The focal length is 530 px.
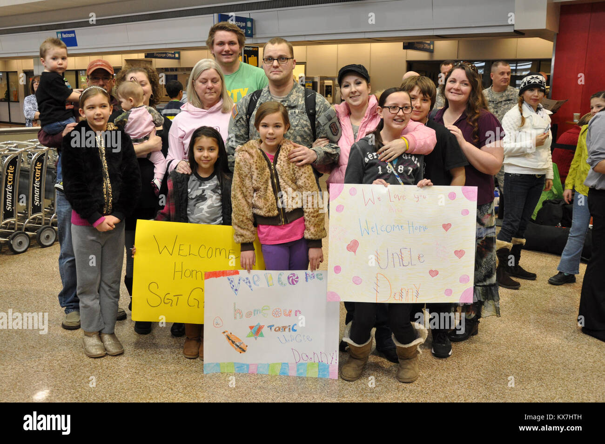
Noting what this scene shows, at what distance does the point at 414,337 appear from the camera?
2947 millimetres

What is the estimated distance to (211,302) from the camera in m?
2.96

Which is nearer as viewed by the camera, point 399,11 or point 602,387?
point 602,387

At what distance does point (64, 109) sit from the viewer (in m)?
3.66

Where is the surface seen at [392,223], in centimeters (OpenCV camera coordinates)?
(47, 1, 273)

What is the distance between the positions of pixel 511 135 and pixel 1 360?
14.5 feet

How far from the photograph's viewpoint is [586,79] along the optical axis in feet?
23.2

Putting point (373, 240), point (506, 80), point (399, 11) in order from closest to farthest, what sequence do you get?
point (373, 240)
point (506, 80)
point (399, 11)

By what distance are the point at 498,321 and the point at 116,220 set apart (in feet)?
9.29

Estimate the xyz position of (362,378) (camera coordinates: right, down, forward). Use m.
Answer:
(0.35, 0.90, 3.04)

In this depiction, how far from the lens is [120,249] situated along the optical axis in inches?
129

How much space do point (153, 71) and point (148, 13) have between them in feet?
36.2

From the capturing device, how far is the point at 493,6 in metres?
7.97

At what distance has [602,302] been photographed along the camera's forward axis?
3582mm

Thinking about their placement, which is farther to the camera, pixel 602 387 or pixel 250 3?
pixel 250 3

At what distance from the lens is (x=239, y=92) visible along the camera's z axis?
11.2ft

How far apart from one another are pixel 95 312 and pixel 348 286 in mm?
1606

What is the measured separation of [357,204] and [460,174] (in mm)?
693

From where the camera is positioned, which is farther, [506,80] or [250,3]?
[250,3]

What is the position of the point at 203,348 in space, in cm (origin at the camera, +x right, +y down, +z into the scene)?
(-58, 74, 309)

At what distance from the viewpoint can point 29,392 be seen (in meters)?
2.80

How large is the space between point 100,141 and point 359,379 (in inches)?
80.2

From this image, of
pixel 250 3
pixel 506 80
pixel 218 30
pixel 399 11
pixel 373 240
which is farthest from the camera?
pixel 250 3
